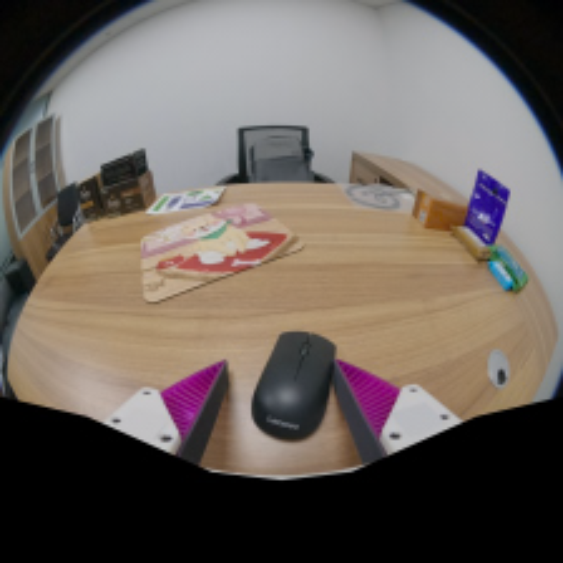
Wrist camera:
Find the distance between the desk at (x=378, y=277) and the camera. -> Judging by eye, the desk at (x=378, y=277) is 11.7 inches from the camera.
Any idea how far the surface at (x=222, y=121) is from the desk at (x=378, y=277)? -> A straight line from the surface at (x=222, y=121) to the desk at (x=378, y=277) would be 63.9 inches long.
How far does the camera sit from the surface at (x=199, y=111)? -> The estimated depth of the surface at (x=199, y=111) from the camera is 46.3 inches.
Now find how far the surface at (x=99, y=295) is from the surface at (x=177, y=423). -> Taking depth into account, the surface at (x=177, y=423) and the surface at (x=99, y=295) are 12.3 inches apart.
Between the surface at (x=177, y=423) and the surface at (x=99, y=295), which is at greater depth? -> Of the surface at (x=177, y=423) and the surface at (x=99, y=295), the more distant from the viewpoint is the surface at (x=99, y=295).
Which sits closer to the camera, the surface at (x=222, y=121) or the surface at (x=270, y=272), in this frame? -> Comparing how far the surface at (x=222, y=121) and the surface at (x=270, y=272) are from the camera, the nearer is the surface at (x=270, y=272).
